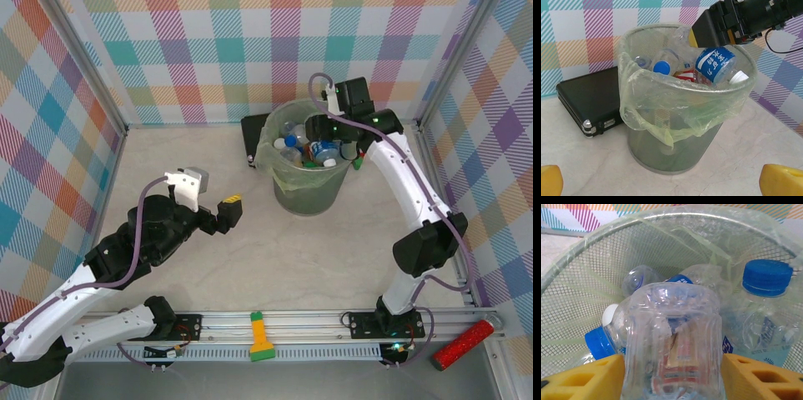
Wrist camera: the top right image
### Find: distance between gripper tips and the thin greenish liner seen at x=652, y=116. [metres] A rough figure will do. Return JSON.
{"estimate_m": 0.22}

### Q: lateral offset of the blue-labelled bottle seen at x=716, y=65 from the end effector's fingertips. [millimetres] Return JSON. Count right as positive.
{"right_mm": 99}

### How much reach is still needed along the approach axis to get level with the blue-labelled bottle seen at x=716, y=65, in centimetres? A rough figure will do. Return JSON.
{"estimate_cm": 27}

